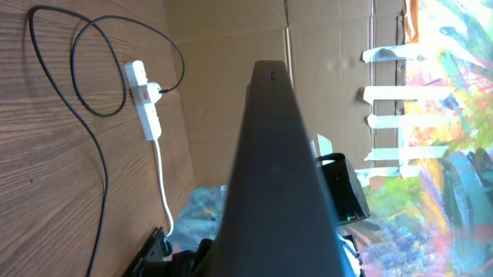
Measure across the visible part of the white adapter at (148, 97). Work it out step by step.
True size ≈ 20.5 cm
Edges: (137, 61), (160, 135)
Apparent size = √((160 − 137)² + (135 − 61)²) = 77 px
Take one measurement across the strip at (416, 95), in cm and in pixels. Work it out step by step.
True size ≈ 32.7 cm
Edges: (363, 95), (447, 95)
Apparent size = 447 − 363 = 84 px
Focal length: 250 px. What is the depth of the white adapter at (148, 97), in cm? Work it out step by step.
Depth = focal length × true size ÷ apparent size = 250 × 20.5 ÷ 77 = 66.6 cm
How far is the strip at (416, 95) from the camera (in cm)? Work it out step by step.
Depth = focal length × true size ÷ apparent size = 250 × 32.7 ÷ 84 = 97.3 cm
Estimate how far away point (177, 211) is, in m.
0.852
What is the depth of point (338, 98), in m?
0.983
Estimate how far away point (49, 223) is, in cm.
35.8
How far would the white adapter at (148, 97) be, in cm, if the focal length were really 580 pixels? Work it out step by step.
Depth = focal length × true size ÷ apparent size = 580 × 20.5 ÷ 77 = 154.4 cm
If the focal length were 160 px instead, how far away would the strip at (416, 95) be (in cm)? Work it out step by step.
Depth = focal length × true size ÷ apparent size = 160 × 32.7 ÷ 84 = 62.3 cm
